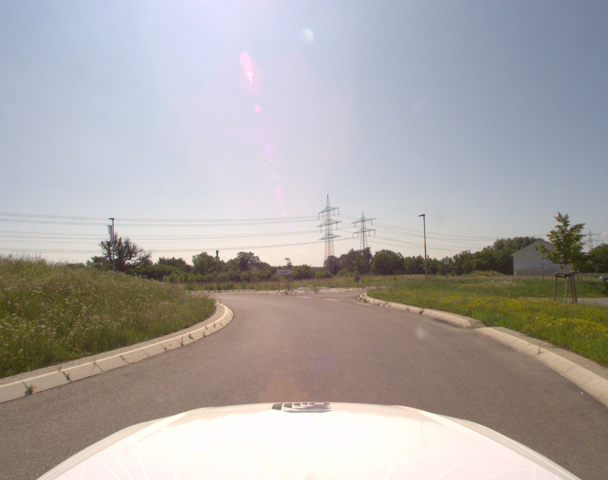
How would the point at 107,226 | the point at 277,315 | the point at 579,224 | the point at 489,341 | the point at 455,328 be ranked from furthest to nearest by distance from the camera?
the point at 107,226
the point at 579,224
the point at 277,315
the point at 455,328
the point at 489,341

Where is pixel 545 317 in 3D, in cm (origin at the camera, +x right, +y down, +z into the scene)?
(537, 171, 792)

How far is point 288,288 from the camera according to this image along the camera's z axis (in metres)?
28.7

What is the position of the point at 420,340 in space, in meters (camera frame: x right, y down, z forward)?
(2.50, 2.13, 7.53)

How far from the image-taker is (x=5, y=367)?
4989 millimetres

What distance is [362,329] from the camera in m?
9.12

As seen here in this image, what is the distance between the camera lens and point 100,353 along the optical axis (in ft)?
20.3

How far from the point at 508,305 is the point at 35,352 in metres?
11.4

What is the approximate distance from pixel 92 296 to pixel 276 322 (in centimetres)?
485

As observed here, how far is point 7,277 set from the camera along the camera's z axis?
33.5 ft

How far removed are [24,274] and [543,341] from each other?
45.6 feet

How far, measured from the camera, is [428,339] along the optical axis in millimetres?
7661

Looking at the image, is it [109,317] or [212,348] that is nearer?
[212,348]

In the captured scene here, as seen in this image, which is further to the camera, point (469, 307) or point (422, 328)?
point (469, 307)

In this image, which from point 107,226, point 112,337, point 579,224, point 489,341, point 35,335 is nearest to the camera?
point 35,335

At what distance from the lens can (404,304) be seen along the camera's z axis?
14.0m

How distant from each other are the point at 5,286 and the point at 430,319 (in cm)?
1093

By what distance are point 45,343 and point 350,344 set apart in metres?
5.44

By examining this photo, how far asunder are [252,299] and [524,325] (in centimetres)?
1437

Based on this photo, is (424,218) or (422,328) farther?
(424,218)

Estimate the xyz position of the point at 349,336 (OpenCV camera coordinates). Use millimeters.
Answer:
(1047, 2219, 8111)

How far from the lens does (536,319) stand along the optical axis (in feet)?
25.5

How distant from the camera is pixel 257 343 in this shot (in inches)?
291
